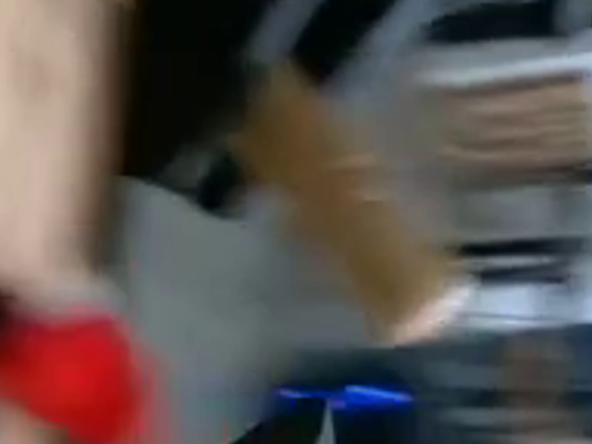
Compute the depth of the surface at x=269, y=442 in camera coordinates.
0.091 m from the camera.

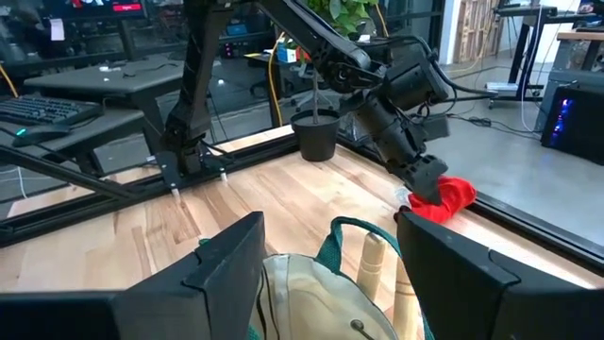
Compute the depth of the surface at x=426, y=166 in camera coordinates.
0.428 m from the camera.

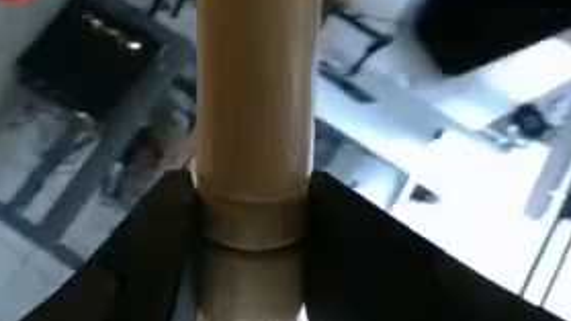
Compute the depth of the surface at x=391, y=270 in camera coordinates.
0.074 m from the camera.

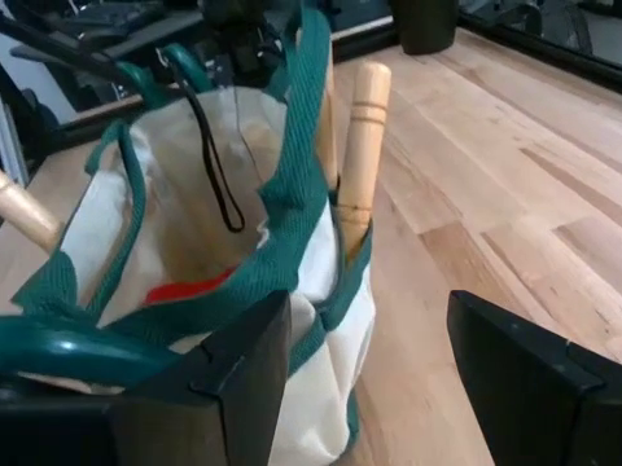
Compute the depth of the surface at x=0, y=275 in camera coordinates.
0.448 m from the camera.

